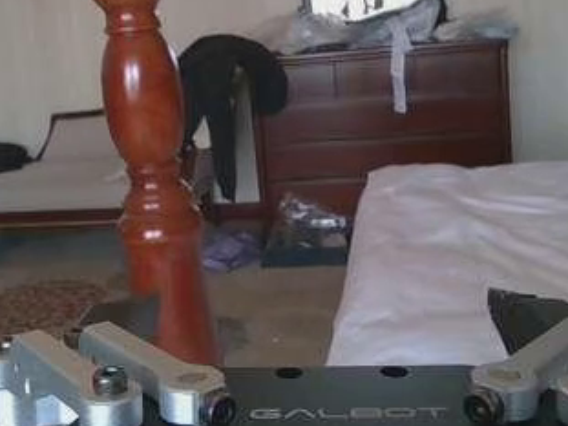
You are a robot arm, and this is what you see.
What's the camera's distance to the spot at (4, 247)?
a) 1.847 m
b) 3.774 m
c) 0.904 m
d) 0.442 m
b
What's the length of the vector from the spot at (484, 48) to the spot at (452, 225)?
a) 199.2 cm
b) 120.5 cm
a
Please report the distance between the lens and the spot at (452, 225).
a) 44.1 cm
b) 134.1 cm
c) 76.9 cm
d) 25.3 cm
b
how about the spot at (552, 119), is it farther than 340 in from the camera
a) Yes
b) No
b
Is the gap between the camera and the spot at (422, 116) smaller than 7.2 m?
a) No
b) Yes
b
